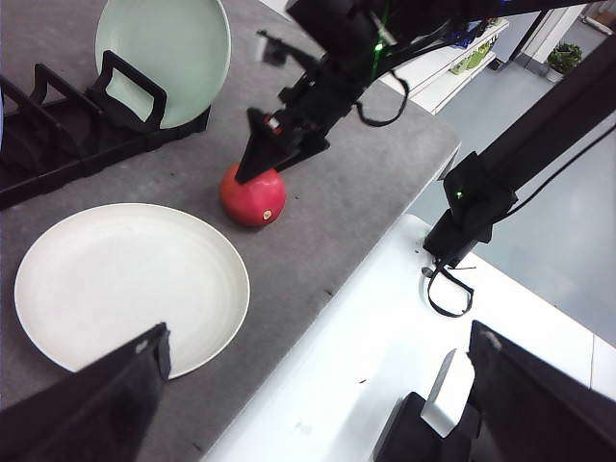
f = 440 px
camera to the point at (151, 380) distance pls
10.8 cm
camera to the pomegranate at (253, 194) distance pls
50.8 cm
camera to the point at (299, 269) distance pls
53.4 cm
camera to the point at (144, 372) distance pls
10.4 cm
